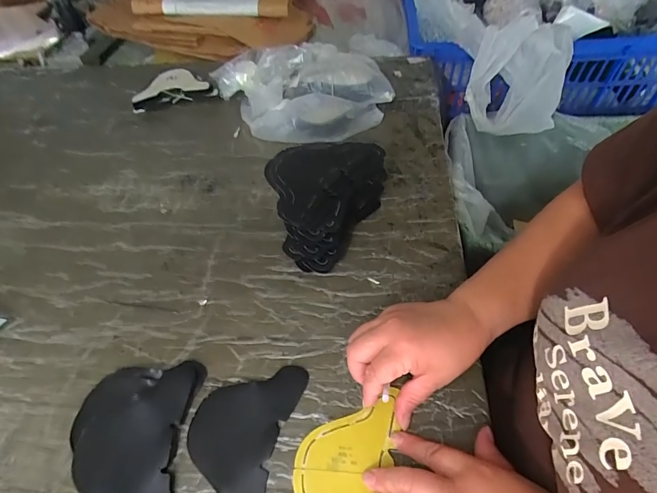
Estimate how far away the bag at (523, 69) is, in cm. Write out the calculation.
Opposite edges: (520, 18), (520, 133)
Physical size ~ 20.4 cm
Size in pixels = 133 - 18 = 115 px
Focal length ~ 380 px
Depth = focal length * physical size / size in pixels = 380 * 20.4 / 115 = 67.4 cm
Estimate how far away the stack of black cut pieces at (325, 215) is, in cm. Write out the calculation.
Opposite edges: (325, 143), (325, 273)
Physical size ~ 16.2 cm
Size in pixels = 273 - 143 = 130 px
Depth = focal length * physical size / size in pixels = 380 * 16.2 / 130 = 47.4 cm
